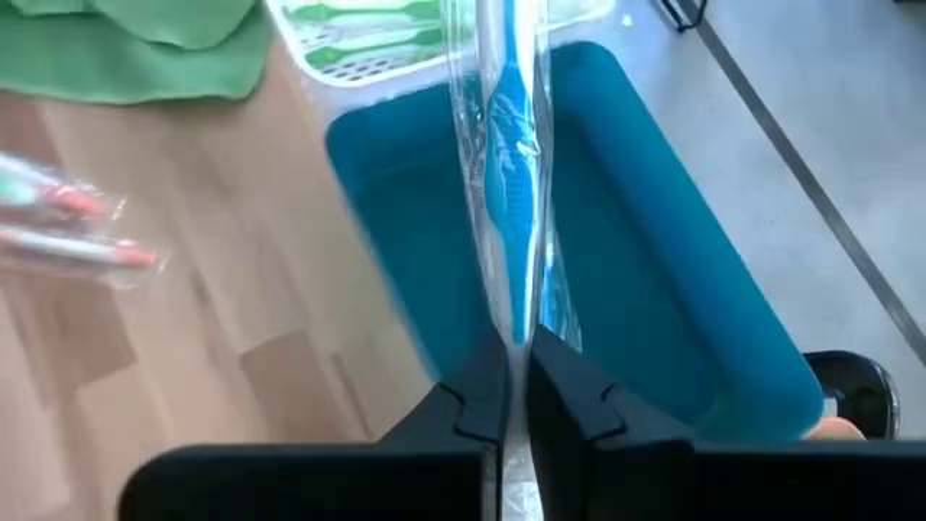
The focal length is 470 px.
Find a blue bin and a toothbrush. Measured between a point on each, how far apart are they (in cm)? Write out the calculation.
Blue bin: pixel (683, 332), depth ≈ 31.3 cm
Toothbrush: pixel (499, 70), depth ≈ 10.7 cm
Gap in the image plane ≈ 16.3 cm
Depth gap = 31.3 - 10.7 = 20.6 cm
Straight-line distance = sqrt(gap in the image plane^2 + depth gap^2) = sqrt(16.3^2 + 20.6^2) = 26.3 cm
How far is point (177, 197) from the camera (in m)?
0.270
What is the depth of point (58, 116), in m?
0.269
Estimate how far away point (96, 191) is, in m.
0.261
